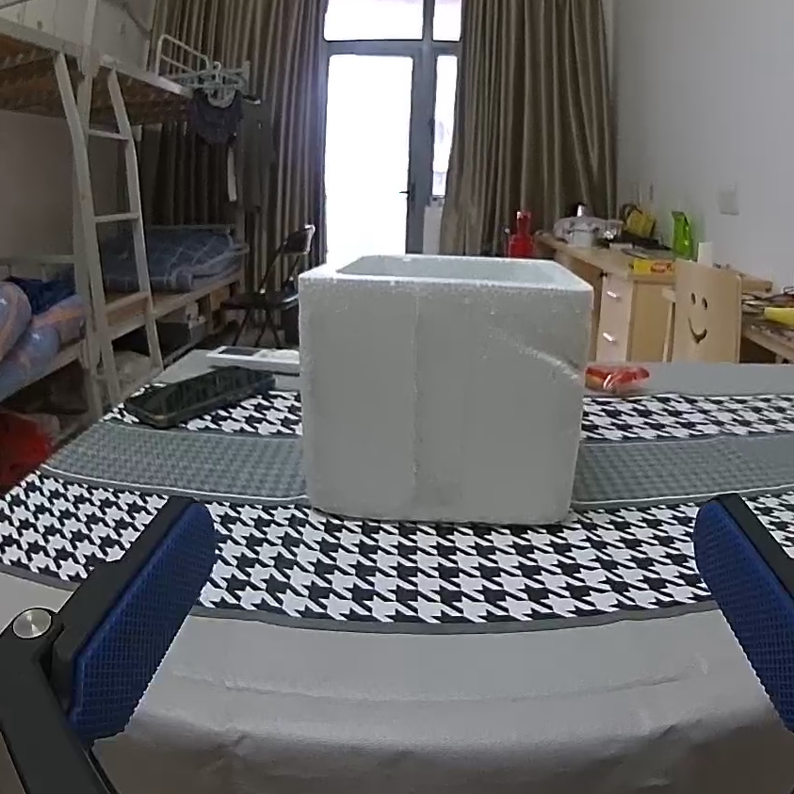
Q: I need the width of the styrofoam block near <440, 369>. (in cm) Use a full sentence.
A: To fit around the styrofoam block near <440, 369>, the fingers should spread 17.2 centimeters.
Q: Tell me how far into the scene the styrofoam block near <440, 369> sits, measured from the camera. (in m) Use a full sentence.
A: From where the picture was taken, the styrofoam block near <440, 369> is about 0.345 meters away.
